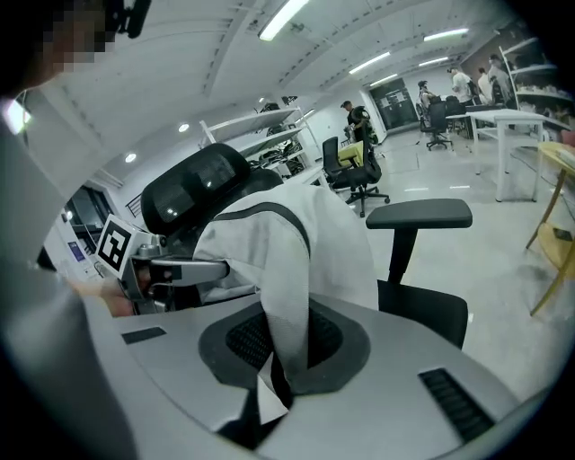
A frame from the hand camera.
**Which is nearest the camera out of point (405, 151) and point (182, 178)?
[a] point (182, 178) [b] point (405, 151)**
[a] point (182, 178)

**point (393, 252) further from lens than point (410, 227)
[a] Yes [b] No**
[a] Yes

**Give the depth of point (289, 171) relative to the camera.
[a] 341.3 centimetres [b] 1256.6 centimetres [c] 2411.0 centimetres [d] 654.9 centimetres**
[a] 341.3 centimetres

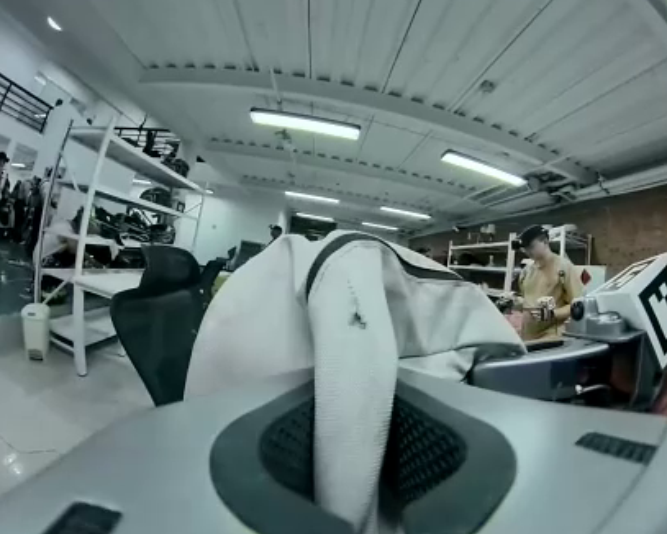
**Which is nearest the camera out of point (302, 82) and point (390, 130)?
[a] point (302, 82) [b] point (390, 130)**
[a] point (302, 82)

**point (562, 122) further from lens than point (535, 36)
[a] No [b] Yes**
[b] Yes

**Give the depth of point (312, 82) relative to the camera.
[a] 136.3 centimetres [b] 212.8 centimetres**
[b] 212.8 centimetres

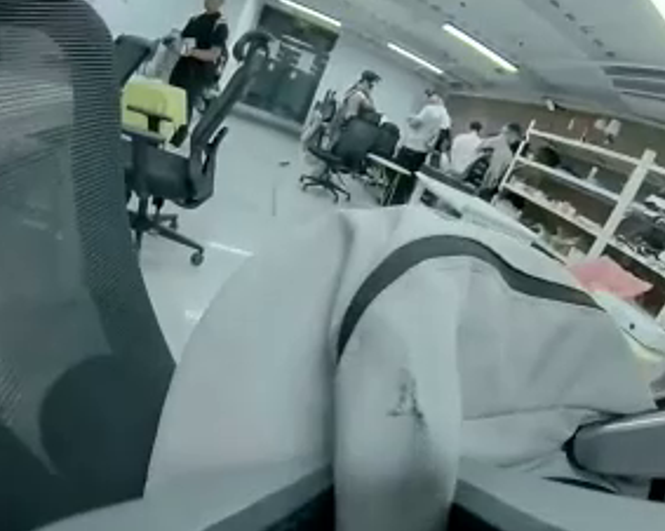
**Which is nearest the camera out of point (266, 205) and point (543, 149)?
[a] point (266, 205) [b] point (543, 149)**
[a] point (266, 205)

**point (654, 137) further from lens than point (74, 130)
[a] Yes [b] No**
[a] Yes

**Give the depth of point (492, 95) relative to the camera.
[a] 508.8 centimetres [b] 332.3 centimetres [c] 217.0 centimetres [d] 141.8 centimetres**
[a] 508.8 centimetres

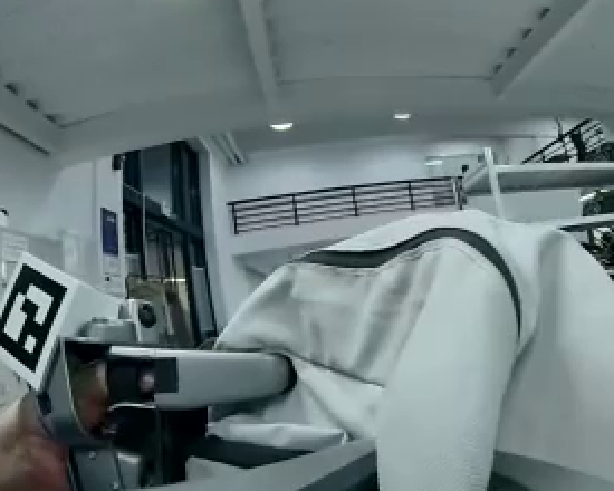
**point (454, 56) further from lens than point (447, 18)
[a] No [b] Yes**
[b] Yes

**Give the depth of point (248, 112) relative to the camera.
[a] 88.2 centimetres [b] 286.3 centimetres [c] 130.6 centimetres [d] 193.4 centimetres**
[b] 286.3 centimetres

